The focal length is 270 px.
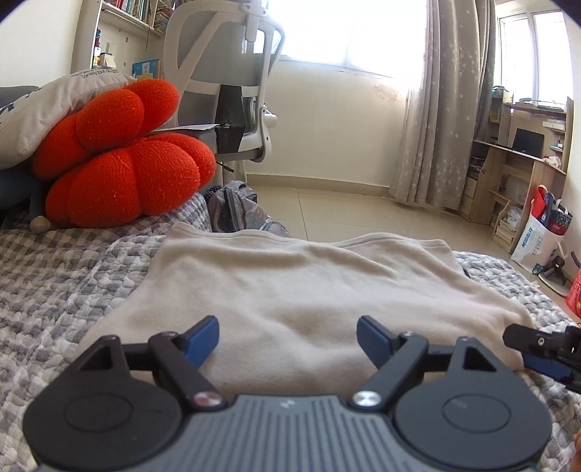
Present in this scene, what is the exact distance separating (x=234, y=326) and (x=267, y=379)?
0.165 ft

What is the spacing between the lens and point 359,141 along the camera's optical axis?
201.8cm

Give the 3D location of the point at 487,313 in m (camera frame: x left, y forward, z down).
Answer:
(-0.175, 0.185, 0.050)

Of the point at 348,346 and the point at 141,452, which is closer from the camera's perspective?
the point at 141,452

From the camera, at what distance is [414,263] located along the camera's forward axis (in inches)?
11.36

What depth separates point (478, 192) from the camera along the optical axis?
1.811 meters

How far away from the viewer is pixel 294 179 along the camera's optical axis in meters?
2.137

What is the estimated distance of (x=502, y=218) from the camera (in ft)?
5.100

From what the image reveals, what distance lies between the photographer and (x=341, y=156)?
2081 mm

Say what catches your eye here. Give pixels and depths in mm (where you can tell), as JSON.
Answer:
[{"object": "flower-shaped cushion", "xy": [120, 159], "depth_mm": 346}, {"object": "pillow", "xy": [43, 108]}, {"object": "office chair", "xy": [225, 90], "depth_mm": 804}, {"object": "folded garment", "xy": [301, 290], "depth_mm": 229}, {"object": "desk", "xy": [515, 170]}, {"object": "backpack", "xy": [239, 214], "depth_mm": 684}]

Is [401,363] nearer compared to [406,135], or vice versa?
[401,363]

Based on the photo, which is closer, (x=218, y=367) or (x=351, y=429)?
(x=351, y=429)

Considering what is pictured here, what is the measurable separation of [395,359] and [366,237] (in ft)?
0.850

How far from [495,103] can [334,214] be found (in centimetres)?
199.9

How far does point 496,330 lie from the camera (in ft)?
0.552

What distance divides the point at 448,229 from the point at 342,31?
5.800 feet

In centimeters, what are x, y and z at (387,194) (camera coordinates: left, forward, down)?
(-86.5, 216.3, -52.1)

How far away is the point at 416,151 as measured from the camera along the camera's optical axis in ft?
5.890
